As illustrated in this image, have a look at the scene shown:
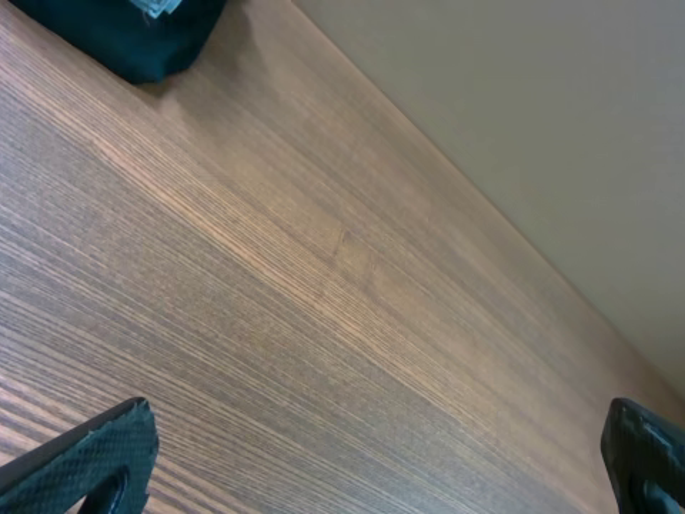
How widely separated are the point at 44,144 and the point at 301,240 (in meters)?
0.16

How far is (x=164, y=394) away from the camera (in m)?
0.22

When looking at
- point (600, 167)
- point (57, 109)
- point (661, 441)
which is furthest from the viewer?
point (600, 167)

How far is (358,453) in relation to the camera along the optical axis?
0.910 ft

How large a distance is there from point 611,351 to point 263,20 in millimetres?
665

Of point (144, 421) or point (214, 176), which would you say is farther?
point (214, 176)

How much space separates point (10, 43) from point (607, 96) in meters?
0.56

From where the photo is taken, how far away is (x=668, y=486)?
7.0 centimetres

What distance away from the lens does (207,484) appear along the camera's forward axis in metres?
0.21

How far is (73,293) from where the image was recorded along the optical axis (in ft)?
0.72

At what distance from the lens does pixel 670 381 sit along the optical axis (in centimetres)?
79.5

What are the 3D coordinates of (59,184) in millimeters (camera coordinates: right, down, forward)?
(-140, -36, 242)

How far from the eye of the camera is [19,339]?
197mm

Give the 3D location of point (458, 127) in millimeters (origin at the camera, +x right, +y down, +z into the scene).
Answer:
(154, -171, 600)

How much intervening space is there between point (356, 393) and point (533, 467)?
0.21 meters

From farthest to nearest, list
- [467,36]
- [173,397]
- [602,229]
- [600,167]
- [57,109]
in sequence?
[602,229] → [600,167] → [467,36] → [57,109] → [173,397]

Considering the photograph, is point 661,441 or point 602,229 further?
point 602,229

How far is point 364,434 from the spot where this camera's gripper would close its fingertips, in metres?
0.21

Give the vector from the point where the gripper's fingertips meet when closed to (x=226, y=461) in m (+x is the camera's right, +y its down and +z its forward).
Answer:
(-0.062, 0.063, 0.130)

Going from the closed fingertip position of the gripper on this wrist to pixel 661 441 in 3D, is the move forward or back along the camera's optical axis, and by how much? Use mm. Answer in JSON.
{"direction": "back", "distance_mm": 24}

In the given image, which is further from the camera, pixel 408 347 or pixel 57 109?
pixel 408 347

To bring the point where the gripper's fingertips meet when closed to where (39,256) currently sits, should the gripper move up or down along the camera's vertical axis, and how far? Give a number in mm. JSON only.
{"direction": "up", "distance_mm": 34}

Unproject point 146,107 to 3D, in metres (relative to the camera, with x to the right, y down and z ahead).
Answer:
(-0.125, -0.096, 0.307)

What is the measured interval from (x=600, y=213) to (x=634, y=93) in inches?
6.80

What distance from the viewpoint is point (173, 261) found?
0.26 metres

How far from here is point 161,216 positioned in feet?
0.90

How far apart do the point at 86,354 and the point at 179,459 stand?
0.06m
